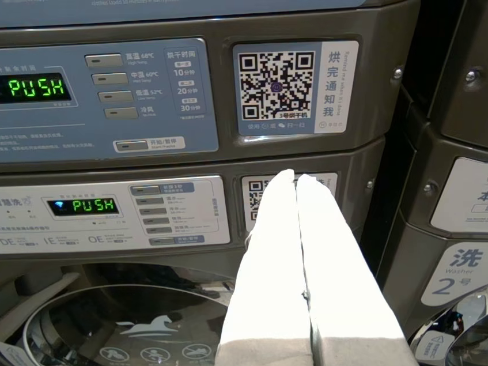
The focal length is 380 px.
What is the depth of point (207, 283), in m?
0.526
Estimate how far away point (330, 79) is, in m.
0.315
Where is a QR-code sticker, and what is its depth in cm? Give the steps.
Position in the image: (276, 72)
Endpoints: (240, 86), (313, 84)
Span in the image = sqrt((313 - 240)^2 + (86 - 84)^2) = 73 px
Real span ≈ 6.1 cm
Depth = focal length * real span / span in the image = 380 * 6.1 / 73 = 31.8 cm
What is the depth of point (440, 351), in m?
0.664
